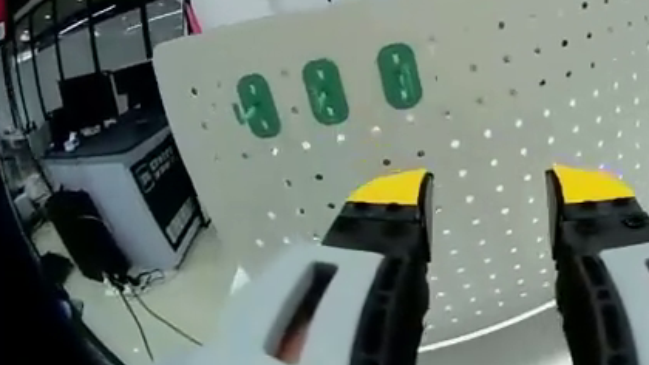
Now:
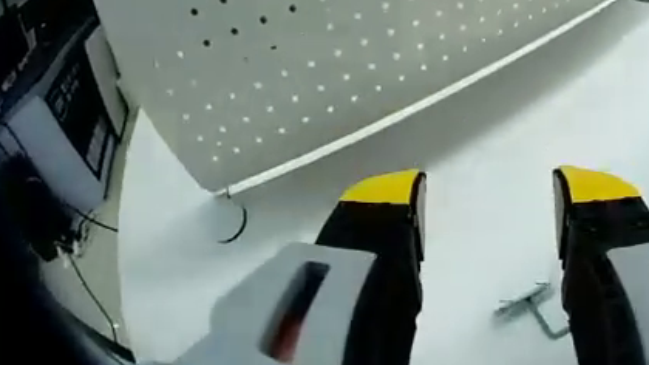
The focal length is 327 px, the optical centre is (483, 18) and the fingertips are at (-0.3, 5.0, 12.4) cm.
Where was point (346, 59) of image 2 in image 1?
[460, 255]
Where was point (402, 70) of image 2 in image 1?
[519, 263]
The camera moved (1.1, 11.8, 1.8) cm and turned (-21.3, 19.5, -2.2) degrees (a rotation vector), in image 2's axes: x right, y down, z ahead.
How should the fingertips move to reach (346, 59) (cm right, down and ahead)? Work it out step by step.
Match in image 1: (460, 255)
Lens distortion: too large to triangulate
Depth by eye ≈ 26.6 cm
Right of the camera ≈ -11.9 cm
Down from the camera ≈ 3.6 cm
Offset = (right, down, depth) - fingertips = (-11.9, 3.6, 26.6) - (-0.3, 5.0, 12.4) = (-11.6, -1.4, 14.2) cm
Would closing now pinch that exact spot? no
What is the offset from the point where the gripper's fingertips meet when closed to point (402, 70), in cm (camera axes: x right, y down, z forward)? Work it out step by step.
Match in image 1: (519, 263)
Lens distortion: too large to triangulate
Depth by eye ≈ 30.9 cm
Right of the camera ≈ -7.9 cm
Down from the camera ≈ 5.0 cm
Offset = (right, down, depth) - fingertips = (-7.9, 5.0, 30.9) - (-0.3, 5.0, 12.4) = (-7.6, 0.0, 18.5) cm
Would closing now pinch that exact spot? no
